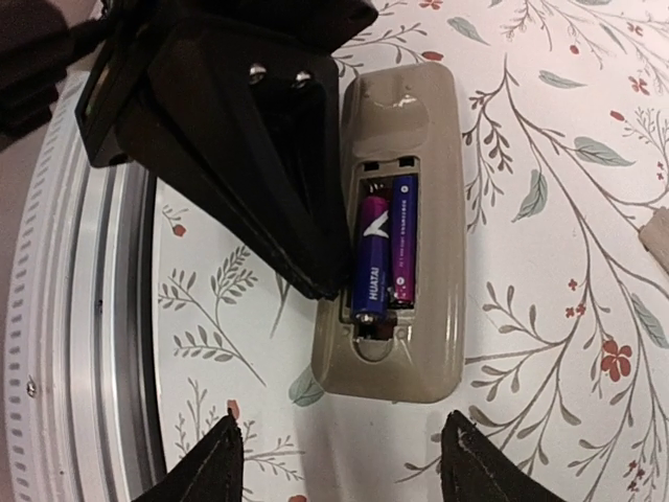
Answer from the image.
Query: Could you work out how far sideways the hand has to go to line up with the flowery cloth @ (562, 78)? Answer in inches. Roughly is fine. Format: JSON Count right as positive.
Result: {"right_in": 5}
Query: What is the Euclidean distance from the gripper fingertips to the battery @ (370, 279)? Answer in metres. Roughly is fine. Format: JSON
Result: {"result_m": 0.05}
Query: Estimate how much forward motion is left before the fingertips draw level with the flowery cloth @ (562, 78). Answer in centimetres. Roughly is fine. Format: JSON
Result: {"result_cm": 10}
